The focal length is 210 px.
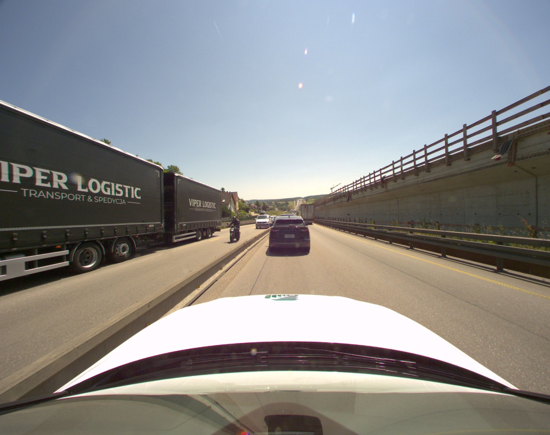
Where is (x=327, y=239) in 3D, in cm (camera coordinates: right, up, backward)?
(329, -153, -1384)

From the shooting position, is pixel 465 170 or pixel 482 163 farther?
pixel 465 170

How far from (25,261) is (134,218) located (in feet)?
11.6

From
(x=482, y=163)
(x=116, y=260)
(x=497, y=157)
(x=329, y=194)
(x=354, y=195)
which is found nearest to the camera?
(x=116, y=260)

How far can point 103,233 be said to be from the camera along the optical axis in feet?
21.9

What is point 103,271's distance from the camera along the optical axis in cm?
628

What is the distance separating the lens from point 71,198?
5655 millimetres

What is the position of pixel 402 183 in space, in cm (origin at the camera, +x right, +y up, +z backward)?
(943, 246, -1568)

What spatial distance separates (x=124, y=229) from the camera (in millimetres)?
7459

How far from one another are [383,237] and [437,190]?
4.45 meters

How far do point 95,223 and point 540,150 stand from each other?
15081 mm

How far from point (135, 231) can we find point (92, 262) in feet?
5.92

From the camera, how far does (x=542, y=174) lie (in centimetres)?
798

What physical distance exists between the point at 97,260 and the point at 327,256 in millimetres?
7769

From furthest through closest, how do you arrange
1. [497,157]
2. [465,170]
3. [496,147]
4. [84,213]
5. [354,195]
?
[354,195] → [465,170] → [496,147] → [497,157] → [84,213]

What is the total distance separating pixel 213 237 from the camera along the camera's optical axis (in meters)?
16.8

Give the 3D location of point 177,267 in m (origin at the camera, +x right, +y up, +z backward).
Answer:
(-3.23, -1.60, -6.58)

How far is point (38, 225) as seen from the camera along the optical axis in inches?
189

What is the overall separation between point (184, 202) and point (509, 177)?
1586 cm

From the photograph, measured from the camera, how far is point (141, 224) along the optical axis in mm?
8456

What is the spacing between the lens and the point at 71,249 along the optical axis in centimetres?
566

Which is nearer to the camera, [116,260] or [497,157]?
[116,260]

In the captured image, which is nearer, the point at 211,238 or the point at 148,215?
the point at 148,215
